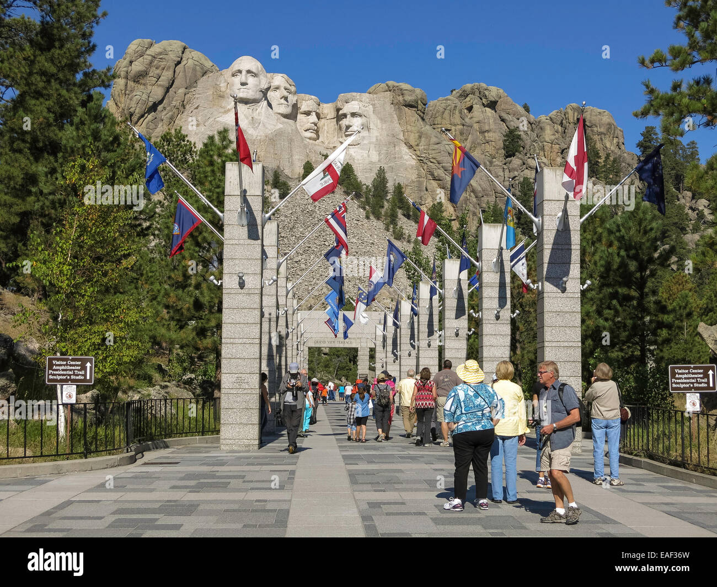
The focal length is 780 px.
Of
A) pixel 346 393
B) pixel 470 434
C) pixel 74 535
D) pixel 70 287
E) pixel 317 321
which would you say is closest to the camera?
pixel 74 535

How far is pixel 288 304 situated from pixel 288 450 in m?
22.0

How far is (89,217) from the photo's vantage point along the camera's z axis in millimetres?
17500

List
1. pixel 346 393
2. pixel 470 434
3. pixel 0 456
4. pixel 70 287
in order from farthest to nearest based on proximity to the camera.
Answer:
pixel 346 393, pixel 70 287, pixel 0 456, pixel 470 434

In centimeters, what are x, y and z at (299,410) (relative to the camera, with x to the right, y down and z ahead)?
(-133, 266, 1761)

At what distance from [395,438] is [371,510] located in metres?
14.1

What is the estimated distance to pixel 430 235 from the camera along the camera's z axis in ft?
90.9

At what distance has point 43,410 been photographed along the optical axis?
1485 centimetres

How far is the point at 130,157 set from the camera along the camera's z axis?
110 ft

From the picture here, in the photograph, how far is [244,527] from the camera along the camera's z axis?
27.6ft

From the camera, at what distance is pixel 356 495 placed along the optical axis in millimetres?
10875

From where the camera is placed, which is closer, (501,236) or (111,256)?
(111,256)

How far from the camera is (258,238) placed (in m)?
19.9

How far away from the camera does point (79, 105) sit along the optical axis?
32969 millimetres

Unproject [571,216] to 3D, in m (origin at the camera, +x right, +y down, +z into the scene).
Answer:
(5.43, -1.95, 19.83)

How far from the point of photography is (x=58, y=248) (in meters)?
17.3

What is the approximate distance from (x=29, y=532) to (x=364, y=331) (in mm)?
63265

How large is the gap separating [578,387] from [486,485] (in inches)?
390

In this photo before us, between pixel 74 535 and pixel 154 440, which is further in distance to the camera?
pixel 154 440

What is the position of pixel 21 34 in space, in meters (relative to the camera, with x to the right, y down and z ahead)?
(-14.40, -11.07, 33.25)

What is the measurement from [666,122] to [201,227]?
18193mm

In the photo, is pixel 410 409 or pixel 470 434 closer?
pixel 470 434

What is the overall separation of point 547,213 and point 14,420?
13307 mm
